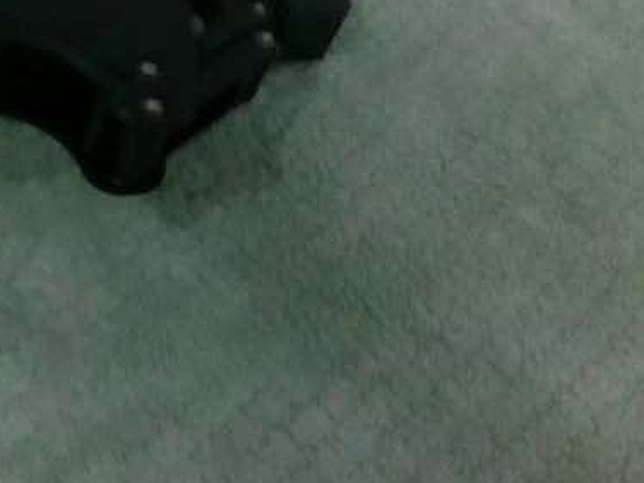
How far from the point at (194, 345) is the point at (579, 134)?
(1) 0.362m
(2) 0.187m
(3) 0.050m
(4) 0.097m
(4)
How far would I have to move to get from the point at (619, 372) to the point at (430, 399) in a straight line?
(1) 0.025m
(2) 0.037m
(2)
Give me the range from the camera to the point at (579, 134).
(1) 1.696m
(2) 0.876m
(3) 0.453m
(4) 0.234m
(4)
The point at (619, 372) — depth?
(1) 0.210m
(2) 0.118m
(1)
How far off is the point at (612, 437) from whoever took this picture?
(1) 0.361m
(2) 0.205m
(2)
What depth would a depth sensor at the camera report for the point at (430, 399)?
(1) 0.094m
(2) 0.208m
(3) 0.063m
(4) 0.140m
(2)
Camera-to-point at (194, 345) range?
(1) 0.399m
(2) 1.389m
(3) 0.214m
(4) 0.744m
(3)
